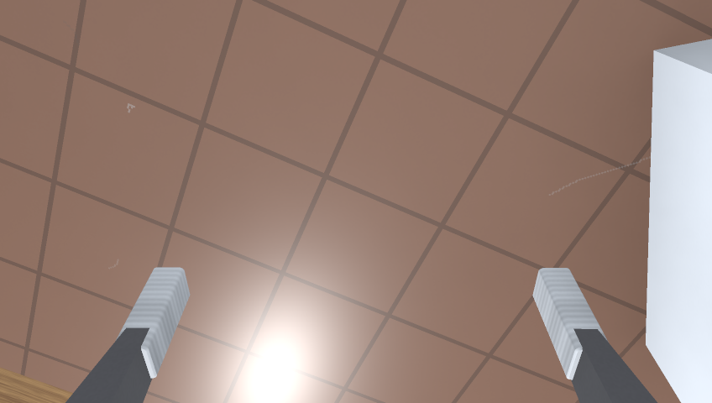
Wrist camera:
[INFO] pixel (240, 332)-pixel (663, 182) closer to camera: pixel (663, 182)
[INFO] depth at pixel (673, 17) (m): 0.14
[INFO] pixel (276, 49) distance from lens (m): 0.15
[INFO] pixel (400, 92) z distance from camera (m): 0.16
[INFO] pixel (673, 17) → pixel (504, 254) length (m): 0.09
[INFO] depth of pixel (504, 254) (m): 0.18
